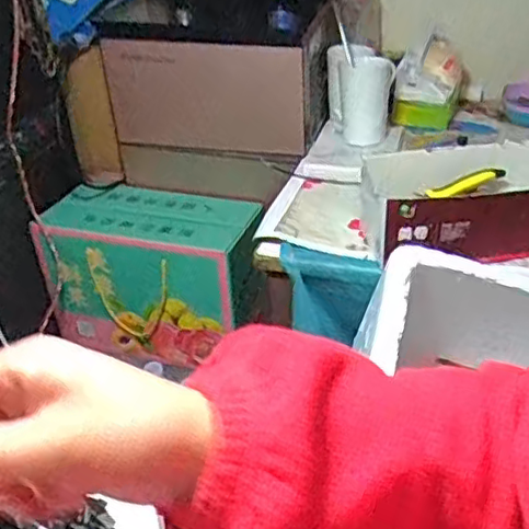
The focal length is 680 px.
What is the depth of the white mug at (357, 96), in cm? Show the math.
Endpoints: (359, 45), (363, 148)
Real size ~ 16.1 cm
Size in the image = sqrt((363 - 359)**2 + (148 - 45)**2) = 103 px
Distance = focal length * real size / size in the image = 680 * 16.1 / 103 = 106.3 cm
